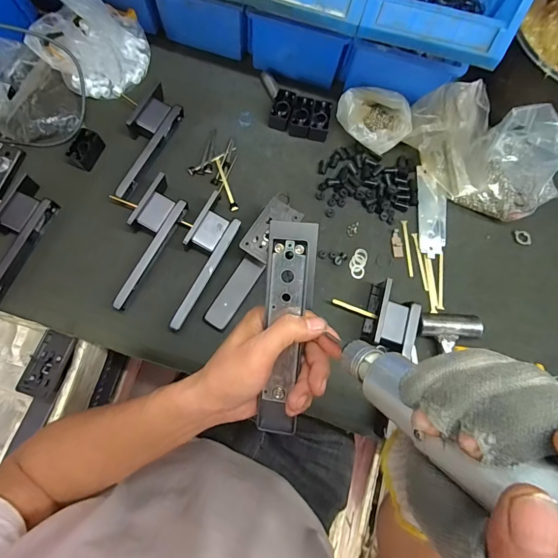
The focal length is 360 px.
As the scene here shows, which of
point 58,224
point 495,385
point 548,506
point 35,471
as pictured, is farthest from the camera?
point 58,224

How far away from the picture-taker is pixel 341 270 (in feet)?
1.70

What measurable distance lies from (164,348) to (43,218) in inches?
9.96

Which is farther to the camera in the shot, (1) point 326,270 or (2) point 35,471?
(1) point 326,270

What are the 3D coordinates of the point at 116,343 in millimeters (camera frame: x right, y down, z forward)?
(-220, 84, 485)

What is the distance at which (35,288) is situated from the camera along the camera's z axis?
19.12 inches

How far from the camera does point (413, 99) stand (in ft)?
1.73

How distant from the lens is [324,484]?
58.0 centimetres

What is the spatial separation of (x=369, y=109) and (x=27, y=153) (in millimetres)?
533

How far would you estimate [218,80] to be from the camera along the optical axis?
0.56 metres

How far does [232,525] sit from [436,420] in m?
0.29

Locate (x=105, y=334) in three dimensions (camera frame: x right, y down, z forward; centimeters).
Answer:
(-23.6, 7.3, 48.6)

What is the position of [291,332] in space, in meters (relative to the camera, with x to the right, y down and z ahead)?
(0.009, 0.041, 0.297)

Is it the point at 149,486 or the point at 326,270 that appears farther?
the point at 326,270

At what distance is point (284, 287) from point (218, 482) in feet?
0.85

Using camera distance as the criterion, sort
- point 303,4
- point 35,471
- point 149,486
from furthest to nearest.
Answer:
point 149,486 → point 303,4 → point 35,471

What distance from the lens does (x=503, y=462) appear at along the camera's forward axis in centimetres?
16.0

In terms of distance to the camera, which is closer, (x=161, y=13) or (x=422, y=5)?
(x=422, y=5)

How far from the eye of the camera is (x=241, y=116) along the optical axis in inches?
21.78

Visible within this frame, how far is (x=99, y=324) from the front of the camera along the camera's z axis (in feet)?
1.59

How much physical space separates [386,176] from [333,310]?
0.21 metres

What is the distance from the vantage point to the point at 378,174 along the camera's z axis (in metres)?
0.54

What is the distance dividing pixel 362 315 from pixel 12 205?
50.3cm
